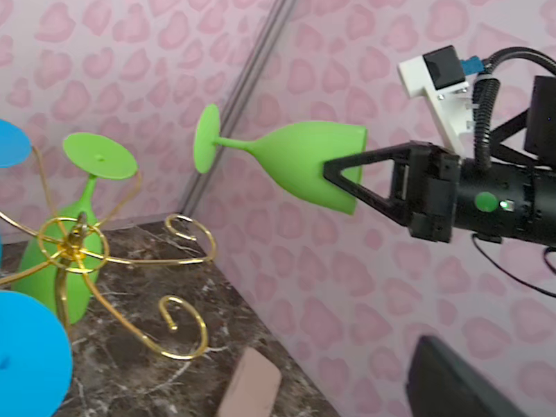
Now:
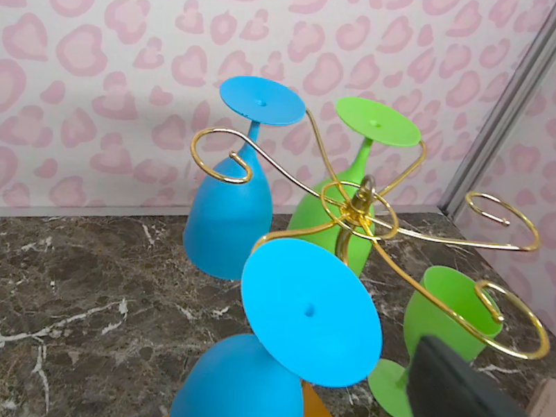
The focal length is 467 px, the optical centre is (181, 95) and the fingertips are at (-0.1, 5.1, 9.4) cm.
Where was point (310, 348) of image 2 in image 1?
[2, 402]
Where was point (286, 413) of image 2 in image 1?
out of view
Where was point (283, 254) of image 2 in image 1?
out of view
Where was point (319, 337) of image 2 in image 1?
[12, 388]
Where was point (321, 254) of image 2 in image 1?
[23, 301]
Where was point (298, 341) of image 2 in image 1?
out of view
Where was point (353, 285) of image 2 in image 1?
[53, 326]
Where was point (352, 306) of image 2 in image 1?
[47, 348]
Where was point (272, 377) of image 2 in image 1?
out of view
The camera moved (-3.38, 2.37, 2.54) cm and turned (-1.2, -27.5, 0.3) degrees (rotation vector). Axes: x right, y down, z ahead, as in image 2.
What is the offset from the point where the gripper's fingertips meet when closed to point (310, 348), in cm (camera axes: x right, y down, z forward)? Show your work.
Match in image 1: (2, 402)
Lens distortion: small
Without the rotation = (2, 402) rotated by (1.2, 27.5, -0.3) degrees = (237, 371)
Shift in x = 237 - 310 = -73 px
Pixels from centre = 237 - 181 = 56 px
Depth = (focal length × move right - pixels from centre × move ahead) / shift = (467 × (-3.38) - 56 × 2.54) / (-73) = (-1578.46 - 142.24) / (-73) = -1720.7 / (-73) = 23.6 cm
Right of the camera ≈ 6.5 cm
Down from the camera ≈ 12.0 cm
From the fingertips = (right, down, depth) - fingertips = (6.5, 12.0, 23.6) - (-0.1, 5.1, 9.4) = (6.6, 6.9, 14.2) cm
If I closed now, would that point be between the fingertips? no
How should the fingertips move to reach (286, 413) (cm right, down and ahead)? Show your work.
Match in image 1: out of view, so can't triangulate
Depth ≈ 27.9 cm
Right of the camera ≈ 6.3 cm
Down from the camera ≈ 17.8 cm
From the fingertips = (right, down, depth) - fingertips = (6.3, 17.8, 27.9) - (-0.1, 5.1, 9.4) = (6.4, 12.7, 18.5) cm
If I closed now, would that point be between the fingertips? no
